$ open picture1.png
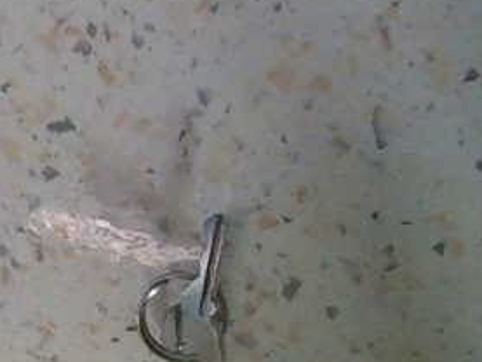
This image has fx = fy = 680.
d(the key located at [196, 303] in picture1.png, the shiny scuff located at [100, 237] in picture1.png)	21 millimetres.
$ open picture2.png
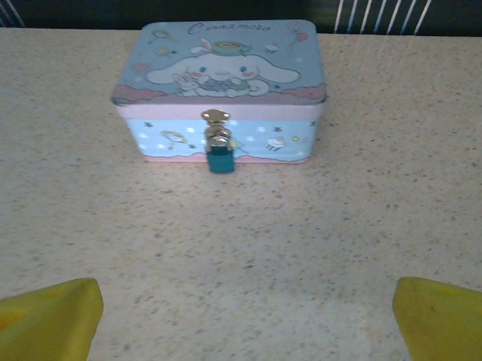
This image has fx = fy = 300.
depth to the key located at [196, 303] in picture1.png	116 millimetres.
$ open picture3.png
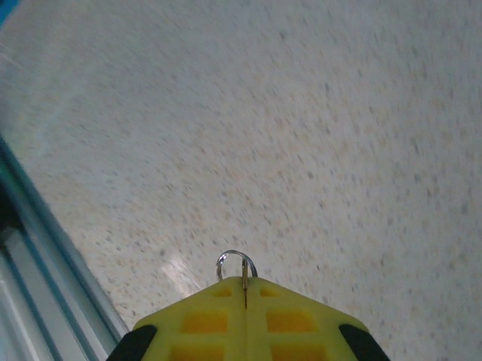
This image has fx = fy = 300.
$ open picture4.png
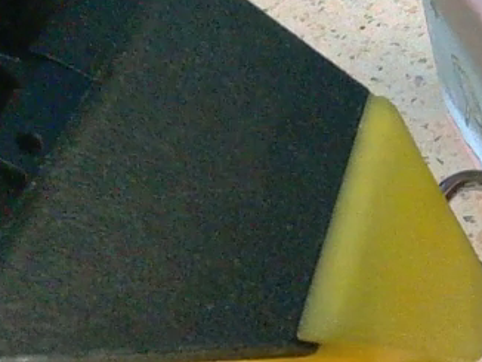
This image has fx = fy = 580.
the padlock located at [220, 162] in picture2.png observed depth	270 millimetres.
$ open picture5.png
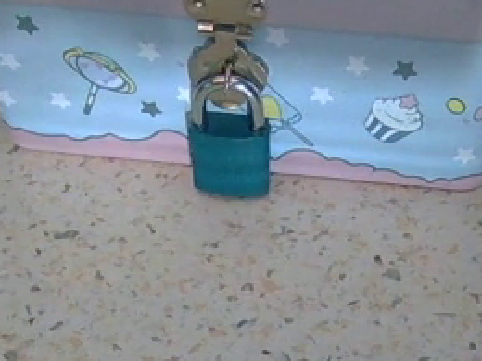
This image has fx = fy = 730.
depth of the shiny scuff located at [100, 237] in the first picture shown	120 millimetres.
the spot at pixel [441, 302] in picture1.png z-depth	103 millimetres.
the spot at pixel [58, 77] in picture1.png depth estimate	116 millimetres.
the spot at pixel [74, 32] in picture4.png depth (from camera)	82 millimetres.
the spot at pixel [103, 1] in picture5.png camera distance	208 millimetres.
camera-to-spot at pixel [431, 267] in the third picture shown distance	178 millimetres.
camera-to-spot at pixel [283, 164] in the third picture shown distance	232 millimetres.
